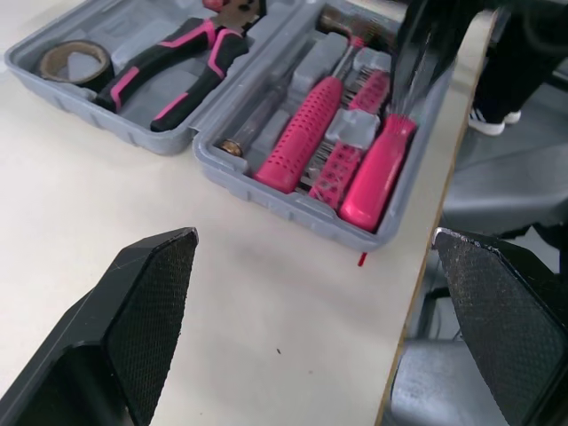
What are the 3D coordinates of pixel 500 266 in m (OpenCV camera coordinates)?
(0.046, 0.012, 0.075)

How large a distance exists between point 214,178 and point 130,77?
0.087 meters

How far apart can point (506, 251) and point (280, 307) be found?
0.113 m

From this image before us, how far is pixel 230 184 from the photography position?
0.190 m

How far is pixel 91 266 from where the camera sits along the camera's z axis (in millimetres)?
165

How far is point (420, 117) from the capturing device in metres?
0.237

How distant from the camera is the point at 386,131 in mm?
219

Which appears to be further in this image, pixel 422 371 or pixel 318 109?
pixel 422 371

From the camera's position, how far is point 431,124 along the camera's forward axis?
0.231 meters

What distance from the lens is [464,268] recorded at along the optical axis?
0.291ft

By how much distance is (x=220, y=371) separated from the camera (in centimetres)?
15.1

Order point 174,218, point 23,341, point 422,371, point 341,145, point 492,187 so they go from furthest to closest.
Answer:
point 492,187, point 422,371, point 341,145, point 174,218, point 23,341

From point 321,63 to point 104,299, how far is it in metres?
0.230

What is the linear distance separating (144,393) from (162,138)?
151 millimetres

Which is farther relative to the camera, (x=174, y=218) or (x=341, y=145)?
(x=341, y=145)

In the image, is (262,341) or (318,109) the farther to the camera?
(318,109)

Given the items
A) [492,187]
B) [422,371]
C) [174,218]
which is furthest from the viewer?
[492,187]

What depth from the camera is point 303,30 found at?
0.260 metres

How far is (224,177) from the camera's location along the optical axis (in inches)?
7.40

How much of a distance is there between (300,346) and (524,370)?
109mm

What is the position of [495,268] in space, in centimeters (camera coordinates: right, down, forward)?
(4.6, 1.2, 7.6)

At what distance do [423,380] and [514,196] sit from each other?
8.82 inches

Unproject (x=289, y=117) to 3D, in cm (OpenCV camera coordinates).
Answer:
(0.1, -6.2, 22.5)
